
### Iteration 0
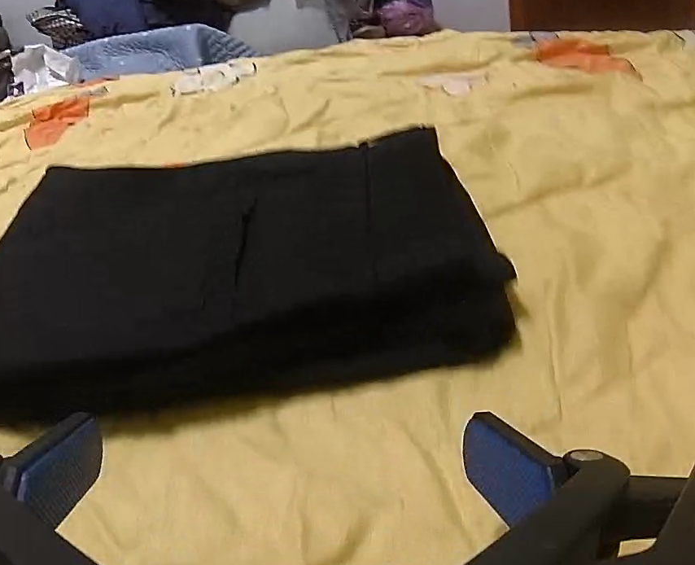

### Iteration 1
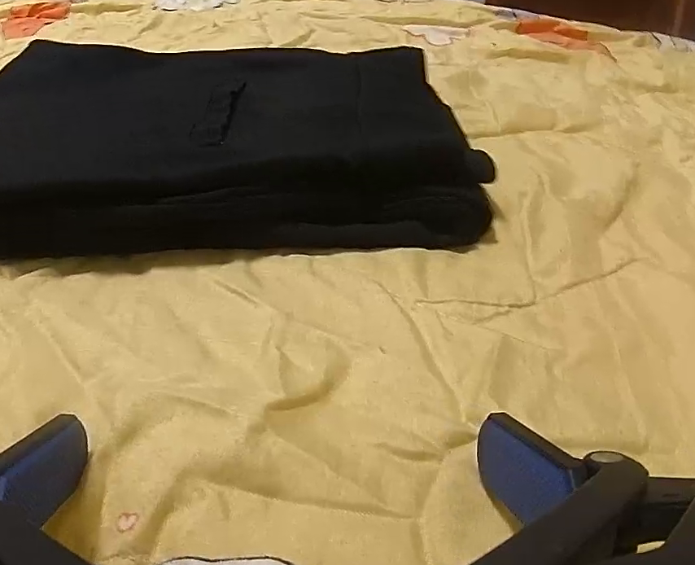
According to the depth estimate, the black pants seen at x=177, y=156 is 9.0 in from the camera.
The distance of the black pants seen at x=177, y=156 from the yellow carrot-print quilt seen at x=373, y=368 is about 4.6 in.
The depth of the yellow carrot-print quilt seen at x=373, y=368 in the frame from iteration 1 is 7.0 in.
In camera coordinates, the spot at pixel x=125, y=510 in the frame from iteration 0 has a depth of 7.4 in.
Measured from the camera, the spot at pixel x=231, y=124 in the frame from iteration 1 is 10.4 in away.
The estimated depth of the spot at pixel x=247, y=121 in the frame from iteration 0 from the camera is 19.7 in.
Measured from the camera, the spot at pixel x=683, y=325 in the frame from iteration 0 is 8.8 in away.
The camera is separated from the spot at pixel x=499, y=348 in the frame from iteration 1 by 7.5 in.
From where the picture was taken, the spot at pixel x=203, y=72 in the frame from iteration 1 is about 12.4 in away.
